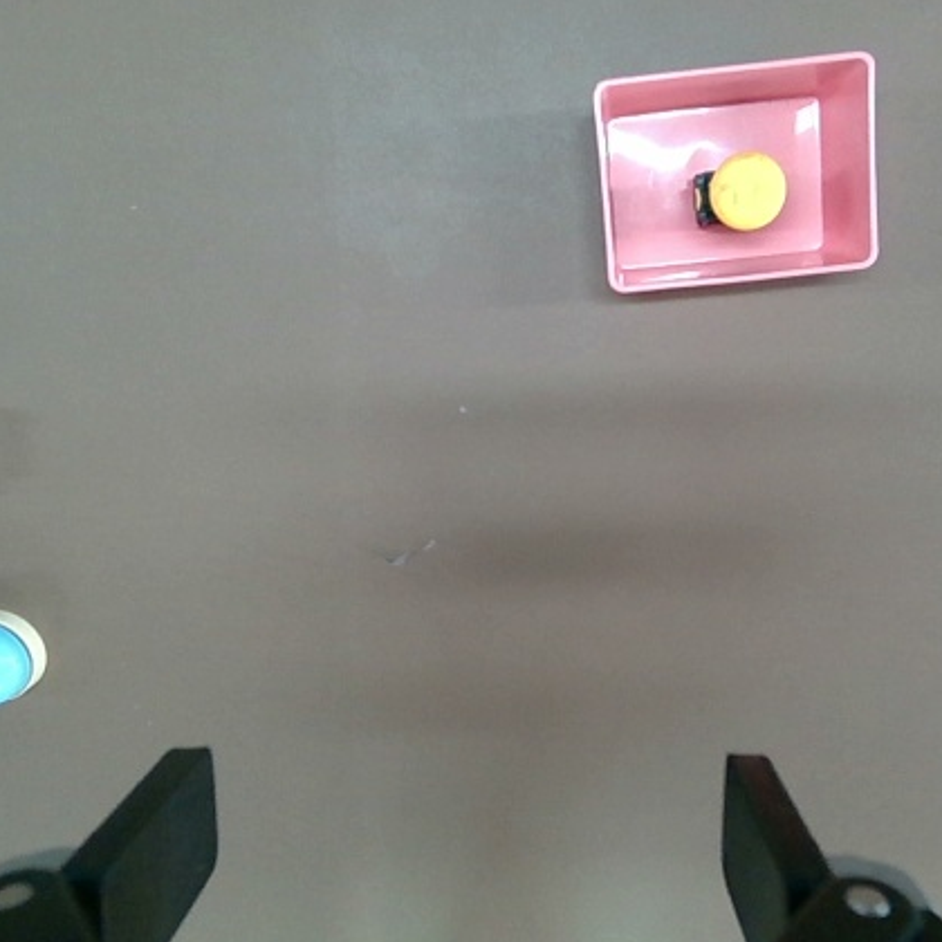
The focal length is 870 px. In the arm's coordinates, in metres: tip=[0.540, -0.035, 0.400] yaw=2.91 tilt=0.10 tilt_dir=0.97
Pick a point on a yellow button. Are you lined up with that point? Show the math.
Yellow button: pixel (750, 187)
Where the gripper would land: (534, 422)
Offset right in the picture ≈ 0.114 m
Offset up in the picture ≈ 0.136 m
Picture right, in the arm's axes = (cos(yaw), sin(yaw)) = (cos(2.91), sin(2.91)) = (-0.973, 0.230)
Picture up, in the arm's axes = (-sin(yaw), cos(yaw)) = (-0.230, -0.973)
Move = offset right * picture right + offset up * picture up = 0.114 * (-0.973, 0.230) + 0.136 * (-0.230, -0.973) = (-0.142, -0.106) m
New position = tip + move = (0.540, -0.035) + (-0.142, -0.106) = (0.398, -0.141) m
Length of the move = sqrt((-0.142)^2 + (-0.106)^2) = 0.177 m
Lined up (within 0.02 m)? 0.177 >= 0.02, so no
